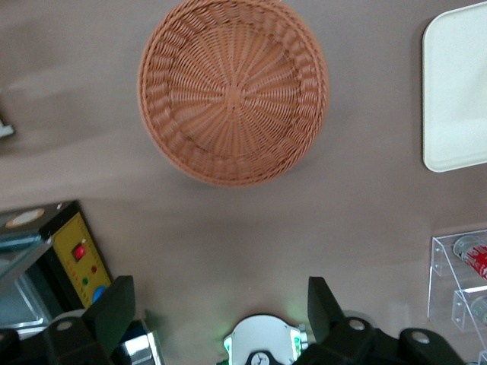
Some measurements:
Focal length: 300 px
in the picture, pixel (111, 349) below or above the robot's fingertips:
below
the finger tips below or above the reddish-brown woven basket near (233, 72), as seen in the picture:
below
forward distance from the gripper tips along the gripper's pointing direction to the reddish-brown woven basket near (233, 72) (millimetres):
349
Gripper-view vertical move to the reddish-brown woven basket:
up
